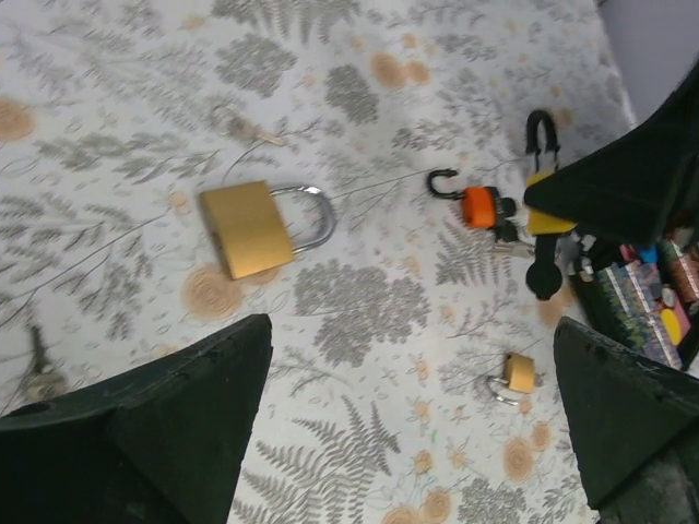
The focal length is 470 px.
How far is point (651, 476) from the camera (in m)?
0.09
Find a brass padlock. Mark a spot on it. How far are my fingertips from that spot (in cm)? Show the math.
Where the fingertips would meet: at (408, 326), depth ≈ 14.9 cm
Brass padlock: at (250, 235), depth ≈ 33.9 cm
Forward = object depth − fingertip depth = 33.9 − 14.9 = 19.0 cm
Right of the fingertips ≈ -11.7 cm
Down from the fingertips ≈ -4.2 cm
Straight-line distance = √(forward² + right² + down²) = √(19.0² + (-11.7)² + (-4.2)²) = 22.7 cm
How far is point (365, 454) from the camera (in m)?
0.37
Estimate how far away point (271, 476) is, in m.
0.33
